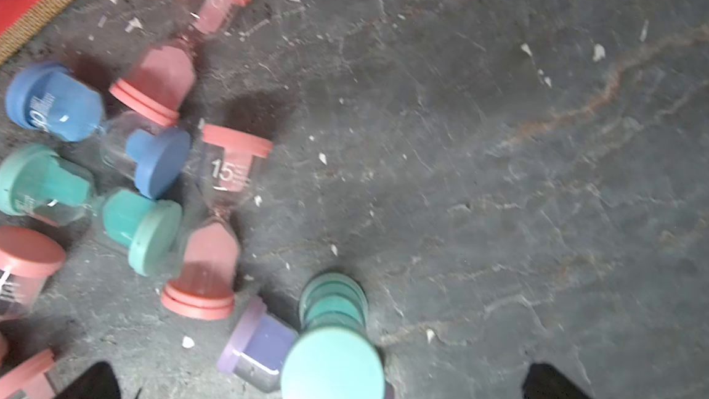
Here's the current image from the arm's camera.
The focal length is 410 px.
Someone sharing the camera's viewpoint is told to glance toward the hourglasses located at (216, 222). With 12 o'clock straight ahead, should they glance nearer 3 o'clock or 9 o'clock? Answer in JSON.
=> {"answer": "9 o'clock"}
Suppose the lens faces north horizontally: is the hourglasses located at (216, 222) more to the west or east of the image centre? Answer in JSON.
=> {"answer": "west"}
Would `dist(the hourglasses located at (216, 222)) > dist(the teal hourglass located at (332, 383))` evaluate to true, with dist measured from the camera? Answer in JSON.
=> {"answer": "yes"}
